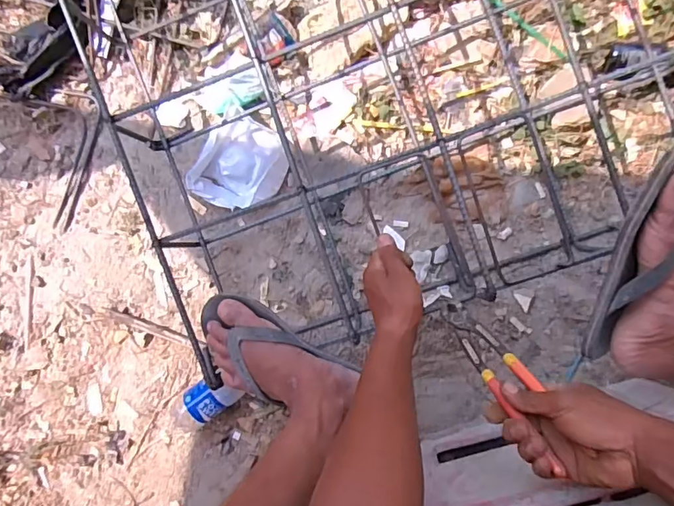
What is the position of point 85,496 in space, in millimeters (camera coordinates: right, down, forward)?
(-438, 424, 825)

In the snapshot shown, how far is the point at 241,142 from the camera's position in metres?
0.834

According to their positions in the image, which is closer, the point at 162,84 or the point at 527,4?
the point at 527,4

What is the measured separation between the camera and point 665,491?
0.394 meters

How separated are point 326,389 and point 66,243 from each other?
1.995 feet

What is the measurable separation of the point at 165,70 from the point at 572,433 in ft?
2.772

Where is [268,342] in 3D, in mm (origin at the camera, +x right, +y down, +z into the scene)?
(-84, 109, 582)

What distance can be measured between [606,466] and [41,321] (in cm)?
89.8

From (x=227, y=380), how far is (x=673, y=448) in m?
0.474

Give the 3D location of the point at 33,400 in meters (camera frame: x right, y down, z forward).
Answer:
(-0.552, 0.269, 0.858)

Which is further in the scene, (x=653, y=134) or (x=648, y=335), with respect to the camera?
(x=653, y=134)

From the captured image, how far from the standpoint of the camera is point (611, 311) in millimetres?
567

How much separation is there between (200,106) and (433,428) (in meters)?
0.682

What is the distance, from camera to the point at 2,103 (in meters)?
0.886

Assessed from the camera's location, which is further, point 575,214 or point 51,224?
point 51,224

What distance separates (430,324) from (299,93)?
45.6cm

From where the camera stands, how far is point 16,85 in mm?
860

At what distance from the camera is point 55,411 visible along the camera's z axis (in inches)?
33.61

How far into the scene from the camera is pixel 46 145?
2.927 feet

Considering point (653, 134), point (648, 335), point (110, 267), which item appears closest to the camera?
point (648, 335)

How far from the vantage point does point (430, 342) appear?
0.787m

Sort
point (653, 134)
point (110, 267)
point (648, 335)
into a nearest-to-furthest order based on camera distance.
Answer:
point (648, 335)
point (653, 134)
point (110, 267)

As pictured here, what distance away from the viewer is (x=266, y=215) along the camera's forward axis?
846 millimetres
